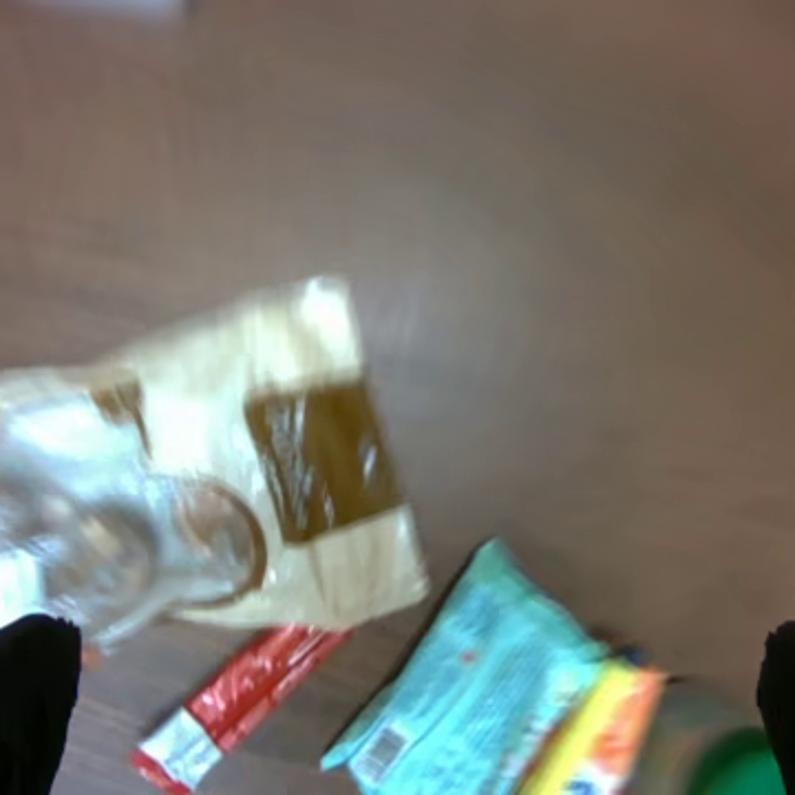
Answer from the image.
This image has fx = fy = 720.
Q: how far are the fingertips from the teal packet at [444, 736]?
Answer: 26.6 cm
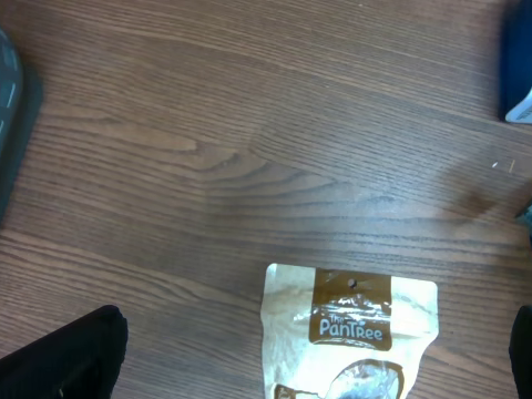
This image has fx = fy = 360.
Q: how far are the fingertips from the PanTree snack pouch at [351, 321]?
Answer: 22.9 cm
